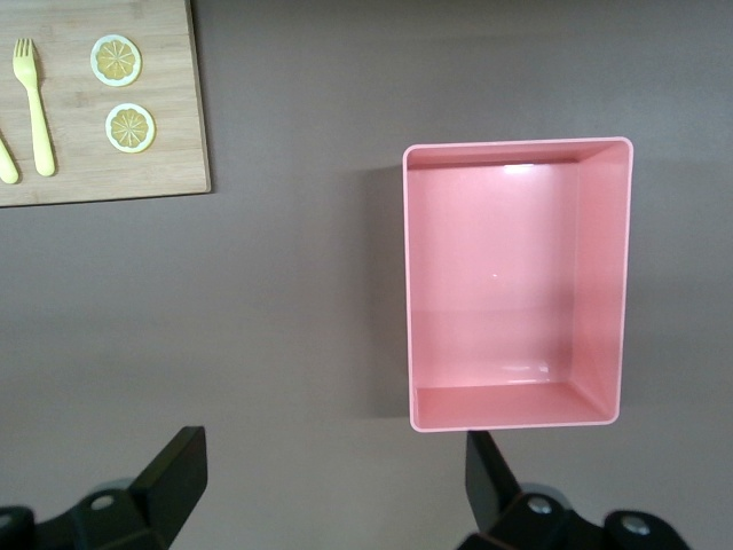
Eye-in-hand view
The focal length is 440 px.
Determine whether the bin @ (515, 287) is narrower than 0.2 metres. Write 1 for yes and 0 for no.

0

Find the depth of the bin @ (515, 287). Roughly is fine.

About 23 inches.

